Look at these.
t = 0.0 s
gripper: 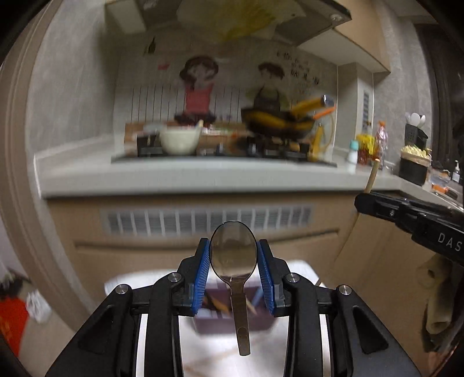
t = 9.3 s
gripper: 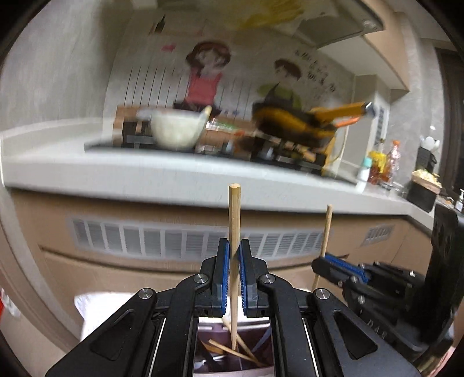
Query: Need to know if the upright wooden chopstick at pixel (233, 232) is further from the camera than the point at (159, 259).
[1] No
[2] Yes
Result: [1] No
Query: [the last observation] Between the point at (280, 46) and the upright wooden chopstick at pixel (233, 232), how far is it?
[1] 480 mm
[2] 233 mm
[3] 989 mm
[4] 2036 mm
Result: [3] 989 mm
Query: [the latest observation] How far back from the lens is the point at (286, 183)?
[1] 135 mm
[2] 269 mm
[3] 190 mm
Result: [2] 269 mm
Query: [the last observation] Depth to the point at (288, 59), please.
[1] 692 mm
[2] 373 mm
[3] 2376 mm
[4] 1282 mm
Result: [1] 692 mm
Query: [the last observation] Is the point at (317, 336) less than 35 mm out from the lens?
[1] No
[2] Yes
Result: [1] No
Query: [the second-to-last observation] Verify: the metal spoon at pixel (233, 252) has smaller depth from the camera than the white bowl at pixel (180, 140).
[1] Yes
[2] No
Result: [1] Yes
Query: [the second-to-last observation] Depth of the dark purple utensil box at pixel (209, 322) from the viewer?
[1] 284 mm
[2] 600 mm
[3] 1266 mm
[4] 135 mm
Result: [1] 284 mm
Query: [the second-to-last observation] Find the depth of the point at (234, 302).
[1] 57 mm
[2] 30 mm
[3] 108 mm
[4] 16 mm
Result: [3] 108 mm
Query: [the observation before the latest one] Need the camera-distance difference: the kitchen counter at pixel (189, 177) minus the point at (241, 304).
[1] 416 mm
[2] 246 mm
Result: [2] 246 mm
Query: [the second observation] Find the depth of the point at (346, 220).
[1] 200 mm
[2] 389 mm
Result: [2] 389 mm
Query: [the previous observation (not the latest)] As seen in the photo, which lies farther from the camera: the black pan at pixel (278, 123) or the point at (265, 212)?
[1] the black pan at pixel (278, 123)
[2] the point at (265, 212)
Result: [1] the black pan at pixel (278, 123)
